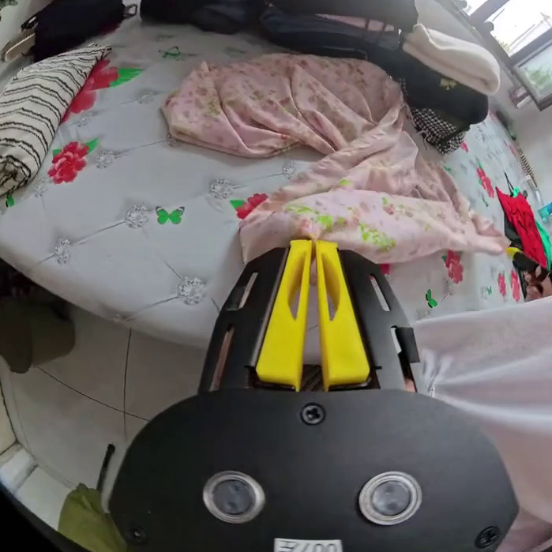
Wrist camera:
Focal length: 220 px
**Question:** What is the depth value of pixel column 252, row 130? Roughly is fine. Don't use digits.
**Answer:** Twelve inches

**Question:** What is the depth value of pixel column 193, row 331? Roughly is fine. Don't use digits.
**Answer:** Eleven inches

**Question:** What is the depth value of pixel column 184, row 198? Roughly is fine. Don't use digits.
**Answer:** Twelve inches

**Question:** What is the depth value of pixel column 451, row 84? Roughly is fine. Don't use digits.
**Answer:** Thirteen inches

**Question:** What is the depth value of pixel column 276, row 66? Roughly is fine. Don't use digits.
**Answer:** Fourteen inches

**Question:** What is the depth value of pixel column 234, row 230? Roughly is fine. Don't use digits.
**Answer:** Twelve inches

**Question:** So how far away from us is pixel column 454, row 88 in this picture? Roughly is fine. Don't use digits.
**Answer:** Thirteen inches

